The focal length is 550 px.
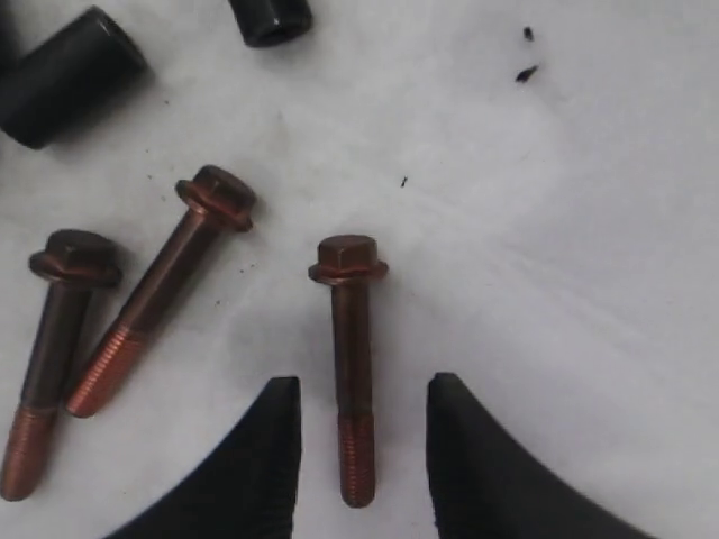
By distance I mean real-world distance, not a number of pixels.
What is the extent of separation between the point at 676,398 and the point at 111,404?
0.152 meters

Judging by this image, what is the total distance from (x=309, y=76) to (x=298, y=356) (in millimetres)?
71

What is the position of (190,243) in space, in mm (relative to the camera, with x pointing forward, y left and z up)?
(132, 41, 1)

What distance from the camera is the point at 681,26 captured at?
0.447 feet

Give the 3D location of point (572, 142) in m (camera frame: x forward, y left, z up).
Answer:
(0.140, -0.053, 0.026)

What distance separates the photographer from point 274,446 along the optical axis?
0.282ft

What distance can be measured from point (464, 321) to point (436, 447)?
5.2 cm

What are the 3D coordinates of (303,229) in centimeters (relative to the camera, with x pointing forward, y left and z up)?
(14.0, 1.5, 0.4)

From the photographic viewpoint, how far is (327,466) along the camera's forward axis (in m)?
0.151

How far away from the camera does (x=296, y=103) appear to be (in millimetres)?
134

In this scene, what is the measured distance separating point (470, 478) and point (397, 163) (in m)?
0.081

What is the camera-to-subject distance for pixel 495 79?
136 millimetres

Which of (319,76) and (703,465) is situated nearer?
(319,76)

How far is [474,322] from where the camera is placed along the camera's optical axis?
147mm

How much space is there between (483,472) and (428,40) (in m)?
0.098

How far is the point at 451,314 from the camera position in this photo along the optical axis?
0.146m

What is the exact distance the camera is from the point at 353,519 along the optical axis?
0.504 ft

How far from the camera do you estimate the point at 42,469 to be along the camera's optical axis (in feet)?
0.470

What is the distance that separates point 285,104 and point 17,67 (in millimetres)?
58
